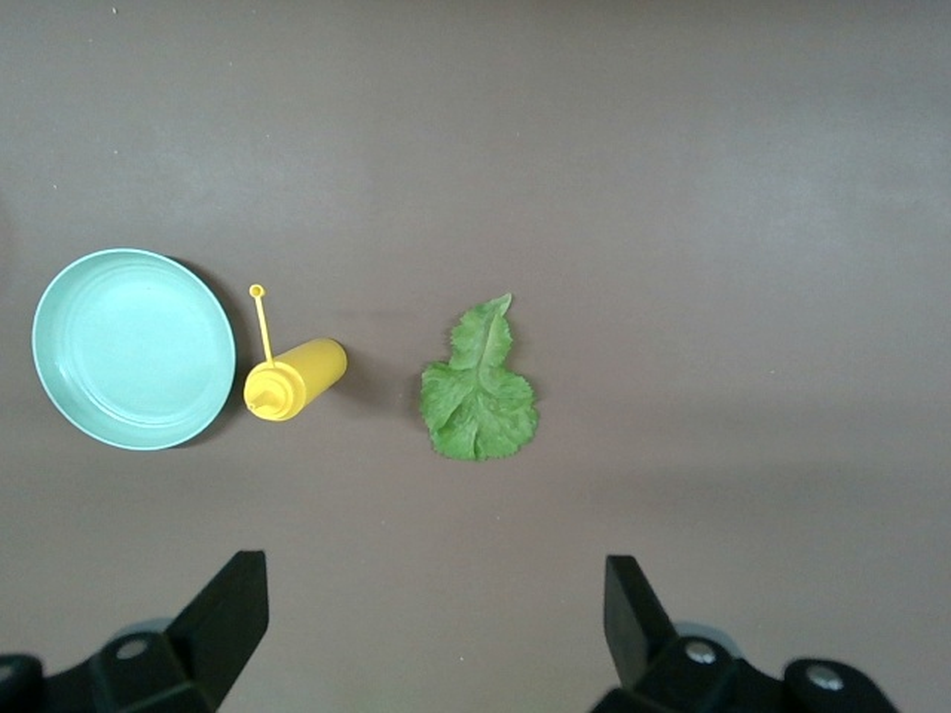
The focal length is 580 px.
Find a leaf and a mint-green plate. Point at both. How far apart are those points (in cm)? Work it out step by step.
Leaf: at (477, 407), depth ≈ 57.5 cm
Mint-green plate: at (134, 340), depth ≈ 57.3 cm
Gap across the image ≈ 35.1 cm
Depth gap = 57.5 - 57.3 = 0.2 cm
Straight-line distance = √(gap across the image² + depth gap²) = √(35.1² + 0.2²) = 35.1 cm
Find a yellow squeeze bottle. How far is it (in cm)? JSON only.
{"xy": [283, 385], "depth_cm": 43.0}
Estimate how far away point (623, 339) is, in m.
0.571
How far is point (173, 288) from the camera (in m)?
0.562
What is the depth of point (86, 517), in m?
0.611
